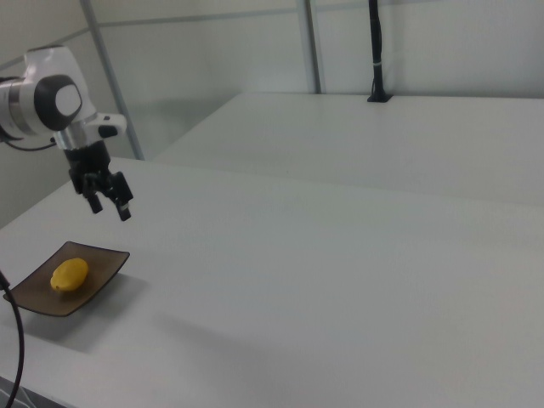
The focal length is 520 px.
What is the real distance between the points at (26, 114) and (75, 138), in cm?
12.6
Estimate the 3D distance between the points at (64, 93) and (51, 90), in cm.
2.5
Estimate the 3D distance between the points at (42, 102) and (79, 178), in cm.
26.6
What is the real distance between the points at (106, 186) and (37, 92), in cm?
24.5
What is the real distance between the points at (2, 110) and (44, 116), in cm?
6.8
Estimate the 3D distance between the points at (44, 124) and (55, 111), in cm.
2.7
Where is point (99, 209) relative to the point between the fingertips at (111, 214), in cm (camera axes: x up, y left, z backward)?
1.0, 3.3, -2.6
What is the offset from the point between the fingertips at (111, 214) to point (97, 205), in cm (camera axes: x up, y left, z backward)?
1.9, 3.6, -1.9
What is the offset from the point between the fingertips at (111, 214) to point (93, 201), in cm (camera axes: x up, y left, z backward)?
2.8, 4.1, -1.1
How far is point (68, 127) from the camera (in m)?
0.93
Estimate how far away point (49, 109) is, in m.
0.82
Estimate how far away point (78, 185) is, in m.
1.06
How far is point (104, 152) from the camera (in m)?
0.99
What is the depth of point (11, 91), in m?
0.82
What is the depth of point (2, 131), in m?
0.84
